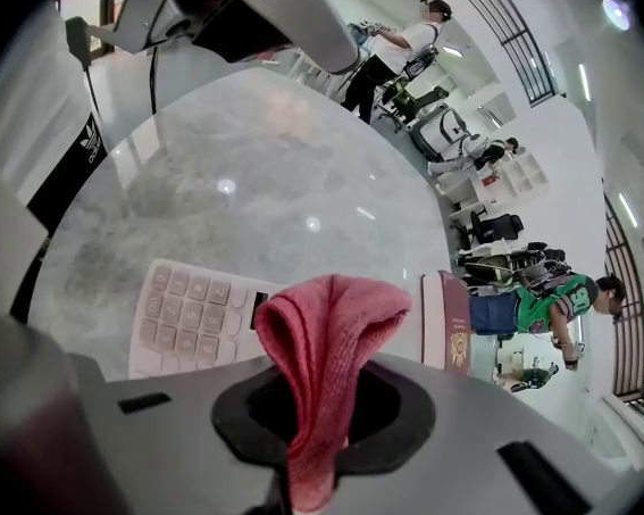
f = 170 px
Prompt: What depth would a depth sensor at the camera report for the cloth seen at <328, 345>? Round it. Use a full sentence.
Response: Measured from the camera, the cloth seen at <328, 345> is 7cm away.

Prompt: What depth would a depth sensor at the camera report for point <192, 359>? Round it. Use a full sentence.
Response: Measured from the camera, point <192, 359> is 10cm away.

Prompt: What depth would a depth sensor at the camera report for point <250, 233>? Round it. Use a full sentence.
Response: Measured from the camera, point <250, 233> is 17cm away.

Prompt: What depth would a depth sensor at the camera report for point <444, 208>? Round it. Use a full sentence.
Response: Measured from the camera, point <444, 208> is 258cm away.

